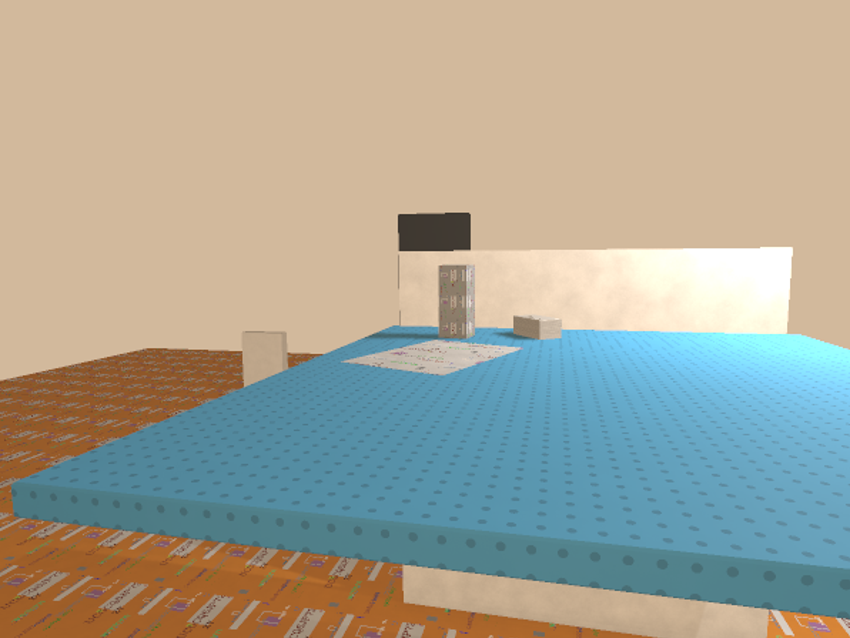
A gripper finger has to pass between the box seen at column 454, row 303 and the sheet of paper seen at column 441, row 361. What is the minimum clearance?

roughly 3 centimeters

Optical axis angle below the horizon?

roughly 6 deg

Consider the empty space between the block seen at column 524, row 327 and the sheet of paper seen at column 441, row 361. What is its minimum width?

roughly 12 centimeters

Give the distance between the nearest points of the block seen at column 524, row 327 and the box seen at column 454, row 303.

roughly 10 centimeters

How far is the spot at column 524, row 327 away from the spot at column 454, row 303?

roughly 17 centimeters

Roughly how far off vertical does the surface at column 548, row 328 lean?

roughly 0 deg

